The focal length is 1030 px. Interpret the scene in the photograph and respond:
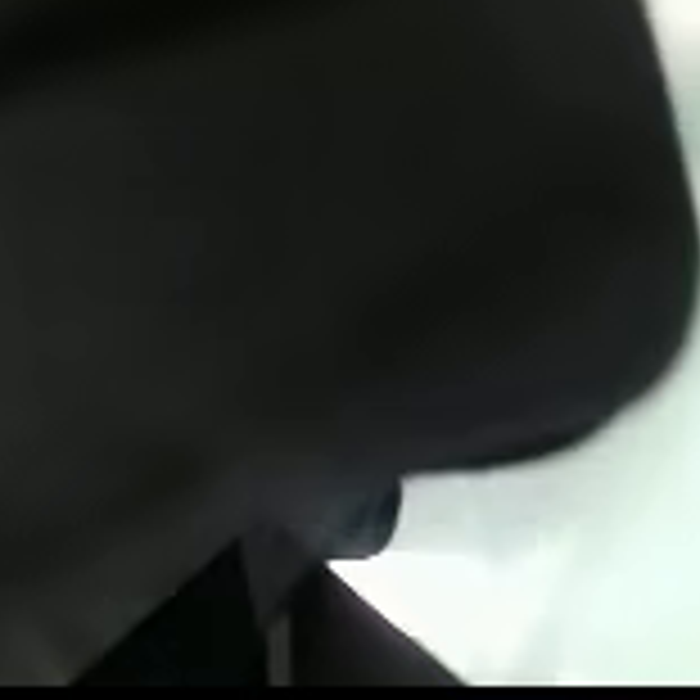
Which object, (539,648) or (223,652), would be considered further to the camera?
(539,648)

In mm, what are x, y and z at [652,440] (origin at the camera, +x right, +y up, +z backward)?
(57, -17, -202)

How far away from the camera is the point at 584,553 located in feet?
0.720

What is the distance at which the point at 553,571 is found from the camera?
0.740 ft

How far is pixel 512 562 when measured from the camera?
9.06 inches

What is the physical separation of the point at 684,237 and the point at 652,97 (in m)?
0.025

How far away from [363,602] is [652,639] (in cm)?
8.6

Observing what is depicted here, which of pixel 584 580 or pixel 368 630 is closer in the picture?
pixel 368 630

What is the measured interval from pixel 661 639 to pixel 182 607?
4.33 inches

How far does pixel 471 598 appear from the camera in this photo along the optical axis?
24.0 cm

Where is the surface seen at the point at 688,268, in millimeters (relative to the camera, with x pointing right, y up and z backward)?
(58, 14, -186)

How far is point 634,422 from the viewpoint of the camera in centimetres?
20.2

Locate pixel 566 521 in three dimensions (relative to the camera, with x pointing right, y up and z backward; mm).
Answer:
(45, -36, -219)

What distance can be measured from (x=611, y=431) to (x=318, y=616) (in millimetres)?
80

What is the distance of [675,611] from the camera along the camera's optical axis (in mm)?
213

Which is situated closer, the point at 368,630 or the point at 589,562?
the point at 368,630

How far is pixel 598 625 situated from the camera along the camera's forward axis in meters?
0.224

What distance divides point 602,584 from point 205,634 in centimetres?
10.5

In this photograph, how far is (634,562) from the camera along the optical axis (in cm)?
21.4

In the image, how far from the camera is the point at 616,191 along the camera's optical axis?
7.29 inches
